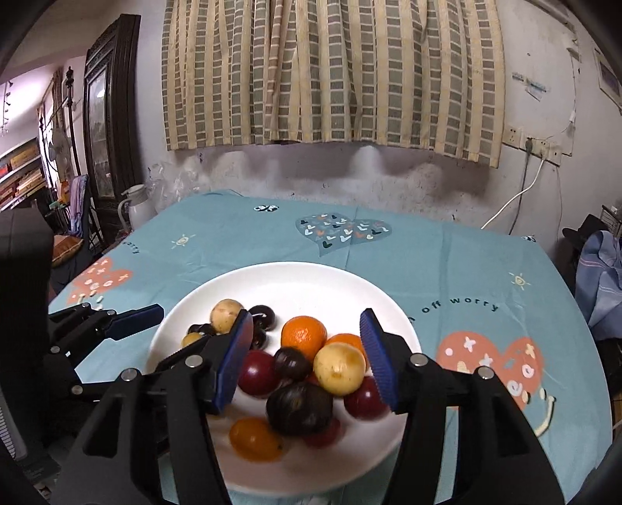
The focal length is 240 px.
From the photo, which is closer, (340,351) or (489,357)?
(340,351)

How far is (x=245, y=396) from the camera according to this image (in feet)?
0.593

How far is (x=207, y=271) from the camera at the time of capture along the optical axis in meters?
0.331

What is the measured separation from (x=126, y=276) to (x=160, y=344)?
0.209m

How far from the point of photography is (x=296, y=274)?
0.295m

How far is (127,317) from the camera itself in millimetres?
135

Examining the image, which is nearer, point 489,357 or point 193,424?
point 193,424

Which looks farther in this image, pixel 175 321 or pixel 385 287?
pixel 385 287

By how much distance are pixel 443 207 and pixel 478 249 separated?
0.584 m

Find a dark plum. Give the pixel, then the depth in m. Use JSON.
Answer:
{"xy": [292, 363], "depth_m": 0.162}

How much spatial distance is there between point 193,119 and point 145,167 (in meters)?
0.656

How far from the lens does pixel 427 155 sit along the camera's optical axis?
30.17 inches

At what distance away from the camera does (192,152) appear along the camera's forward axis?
1064mm

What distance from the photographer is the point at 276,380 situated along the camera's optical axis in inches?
6.73

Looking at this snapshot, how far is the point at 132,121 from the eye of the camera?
989mm

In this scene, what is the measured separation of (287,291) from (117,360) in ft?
0.758

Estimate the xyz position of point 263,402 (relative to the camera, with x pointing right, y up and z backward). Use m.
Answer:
(-0.039, -0.129, -0.177)

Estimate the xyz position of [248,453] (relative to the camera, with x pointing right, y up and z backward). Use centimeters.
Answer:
(-4.1, -13.7, -11.8)
